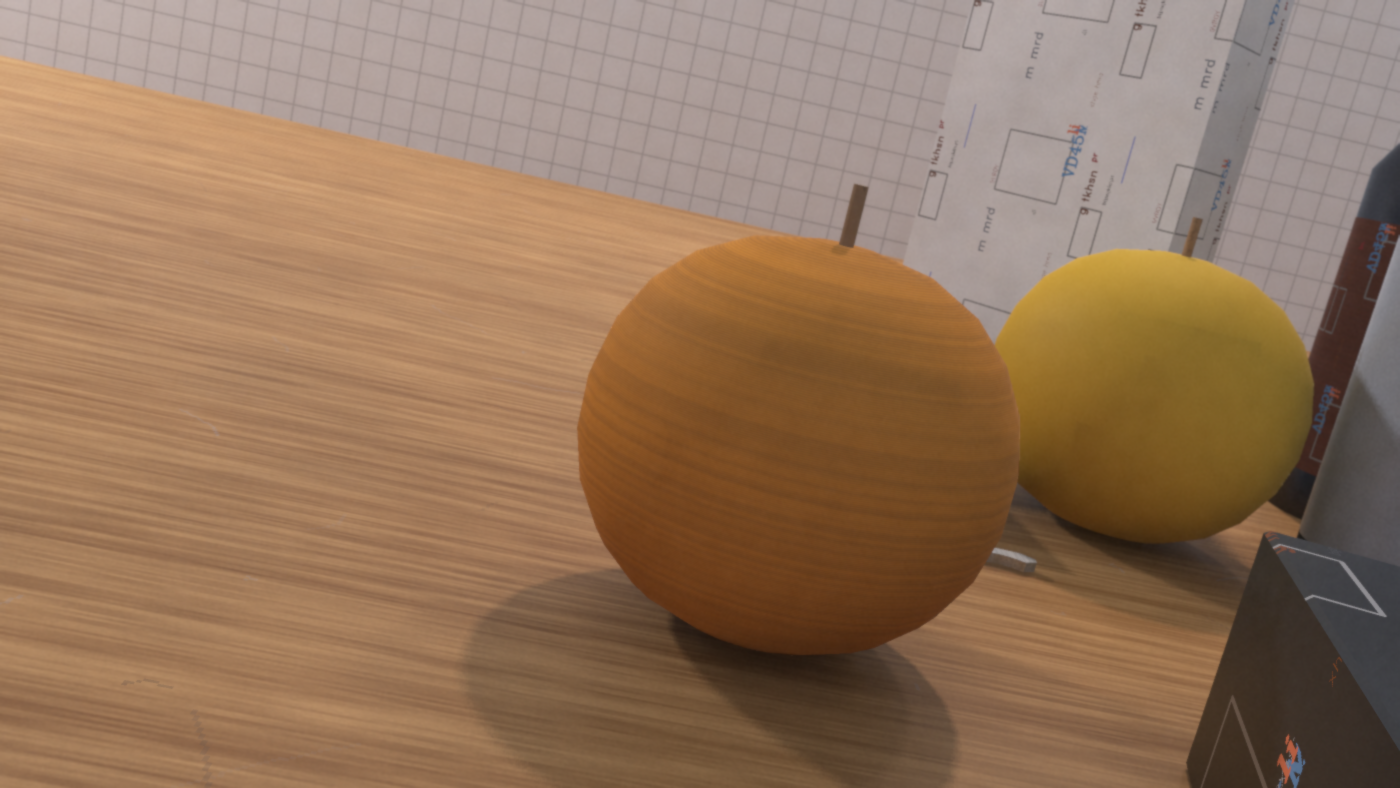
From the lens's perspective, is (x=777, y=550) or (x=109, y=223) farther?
(x=109, y=223)

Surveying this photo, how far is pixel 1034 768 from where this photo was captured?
0.672ft

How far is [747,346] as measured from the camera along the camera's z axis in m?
0.20

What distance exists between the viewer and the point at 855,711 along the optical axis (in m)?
0.21

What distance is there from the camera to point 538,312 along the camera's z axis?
478mm

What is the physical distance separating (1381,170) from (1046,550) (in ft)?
0.64

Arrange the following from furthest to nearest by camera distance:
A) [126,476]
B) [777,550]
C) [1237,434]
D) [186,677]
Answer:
[1237,434], [126,476], [777,550], [186,677]

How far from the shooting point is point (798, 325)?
7.71 inches

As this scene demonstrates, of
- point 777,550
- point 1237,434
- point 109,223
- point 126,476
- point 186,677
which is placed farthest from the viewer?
point 109,223

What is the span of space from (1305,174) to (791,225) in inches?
15.91

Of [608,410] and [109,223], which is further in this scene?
[109,223]

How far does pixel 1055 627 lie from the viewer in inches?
10.68

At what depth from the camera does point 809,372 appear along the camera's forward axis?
0.19 metres

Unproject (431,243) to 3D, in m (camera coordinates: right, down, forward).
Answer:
(-0.116, -0.065, 0.577)

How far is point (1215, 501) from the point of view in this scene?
1.056 feet

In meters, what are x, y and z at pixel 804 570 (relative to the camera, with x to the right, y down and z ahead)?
(0.015, 0.026, 0.195)

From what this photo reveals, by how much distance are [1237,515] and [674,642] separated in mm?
176

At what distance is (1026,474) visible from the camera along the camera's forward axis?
343 millimetres

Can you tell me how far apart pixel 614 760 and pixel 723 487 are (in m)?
0.04

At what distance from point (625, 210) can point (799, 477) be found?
0.74 metres

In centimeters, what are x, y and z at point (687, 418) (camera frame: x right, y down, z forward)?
(-0.2, 0.4, 19.6)

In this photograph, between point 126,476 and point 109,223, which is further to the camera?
point 109,223

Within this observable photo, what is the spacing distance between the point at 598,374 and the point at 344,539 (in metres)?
0.06
